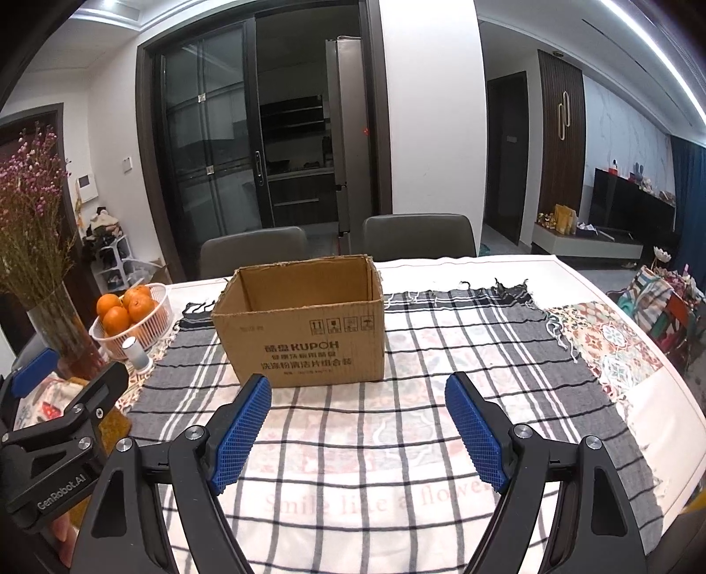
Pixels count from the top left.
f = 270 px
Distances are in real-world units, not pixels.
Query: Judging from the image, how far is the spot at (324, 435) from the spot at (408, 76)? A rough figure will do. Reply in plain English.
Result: Looks like 163 cm.
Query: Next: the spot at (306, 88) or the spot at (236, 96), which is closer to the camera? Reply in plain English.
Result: The closer one is the spot at (236, 96).
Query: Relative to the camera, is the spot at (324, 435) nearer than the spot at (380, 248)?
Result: Yes.
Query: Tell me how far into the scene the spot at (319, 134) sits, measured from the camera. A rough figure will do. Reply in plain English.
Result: About 310 cm.
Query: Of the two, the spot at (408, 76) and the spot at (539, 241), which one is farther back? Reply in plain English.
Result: Looks like the spot at (539, 241).
